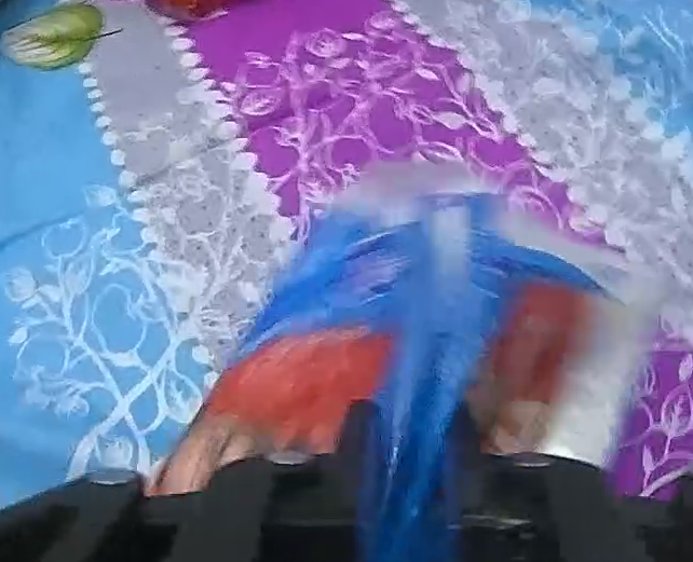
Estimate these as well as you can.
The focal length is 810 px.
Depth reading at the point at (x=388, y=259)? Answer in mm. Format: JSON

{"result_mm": 168}

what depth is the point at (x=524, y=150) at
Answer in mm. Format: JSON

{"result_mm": 246}

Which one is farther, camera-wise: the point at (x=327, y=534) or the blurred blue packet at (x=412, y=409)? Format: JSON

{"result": "blurred blue packet at (x=412, y=409)"}

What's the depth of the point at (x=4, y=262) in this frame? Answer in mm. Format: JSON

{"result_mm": 252}

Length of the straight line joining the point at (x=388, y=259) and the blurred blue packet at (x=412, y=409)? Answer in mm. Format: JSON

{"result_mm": 39}

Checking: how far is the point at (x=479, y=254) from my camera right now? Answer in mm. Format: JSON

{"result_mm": 159}

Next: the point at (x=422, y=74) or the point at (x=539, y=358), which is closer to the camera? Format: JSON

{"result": "point at (x=539, y=358)"}

